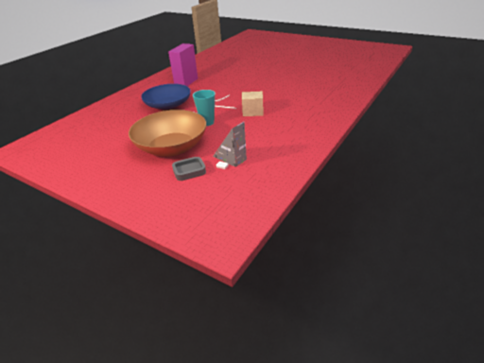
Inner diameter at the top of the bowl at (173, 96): 20 cm
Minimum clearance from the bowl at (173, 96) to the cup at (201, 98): 12 cm
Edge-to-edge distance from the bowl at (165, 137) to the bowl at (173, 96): 11 cm
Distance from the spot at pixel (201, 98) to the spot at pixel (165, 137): 19 cm
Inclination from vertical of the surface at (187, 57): 0 deg
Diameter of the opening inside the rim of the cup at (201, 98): 7 cm
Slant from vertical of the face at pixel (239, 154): 0 deg
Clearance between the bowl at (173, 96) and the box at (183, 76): 8 cm
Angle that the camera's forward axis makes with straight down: 53 deg
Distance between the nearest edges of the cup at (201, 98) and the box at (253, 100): 10 cm
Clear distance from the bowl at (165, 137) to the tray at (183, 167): 3 cm
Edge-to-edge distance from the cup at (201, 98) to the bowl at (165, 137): 2 cm
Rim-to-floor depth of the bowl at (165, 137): 6 cm
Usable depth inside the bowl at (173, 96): 4 cm
